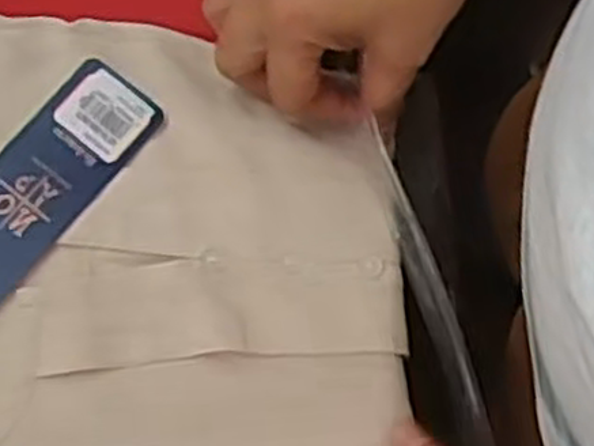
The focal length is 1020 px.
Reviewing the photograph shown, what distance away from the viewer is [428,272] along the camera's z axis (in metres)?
0.46

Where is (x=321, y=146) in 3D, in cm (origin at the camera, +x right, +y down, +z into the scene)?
(1.1, -3.6, 48.0)

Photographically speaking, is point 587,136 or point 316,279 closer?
point 587,136

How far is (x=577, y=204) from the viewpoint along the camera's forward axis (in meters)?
0.33

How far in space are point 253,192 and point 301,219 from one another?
0.082 feet

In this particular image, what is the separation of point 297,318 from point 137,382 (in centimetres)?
7.4

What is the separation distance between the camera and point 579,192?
0.33 meters

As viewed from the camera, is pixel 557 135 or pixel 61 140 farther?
pixel 61 140

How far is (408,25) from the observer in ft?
1.40

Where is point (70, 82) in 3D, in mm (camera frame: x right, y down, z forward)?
(-103, -64, 463)

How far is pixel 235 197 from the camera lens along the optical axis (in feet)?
1.51

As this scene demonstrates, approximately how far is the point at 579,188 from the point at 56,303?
0.740 feet

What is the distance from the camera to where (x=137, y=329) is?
436 millimetres

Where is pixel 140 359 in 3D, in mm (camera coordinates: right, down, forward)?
(-67, 59, 434)

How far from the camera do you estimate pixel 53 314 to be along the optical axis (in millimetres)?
434

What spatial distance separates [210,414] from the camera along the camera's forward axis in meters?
0.43

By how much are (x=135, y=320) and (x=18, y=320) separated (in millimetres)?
50

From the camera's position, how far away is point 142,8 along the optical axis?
1.643 ft

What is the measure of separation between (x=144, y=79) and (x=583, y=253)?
23.4 centimetres

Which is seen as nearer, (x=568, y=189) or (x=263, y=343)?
(x=568, y=189)

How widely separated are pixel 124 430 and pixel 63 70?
0.17 m
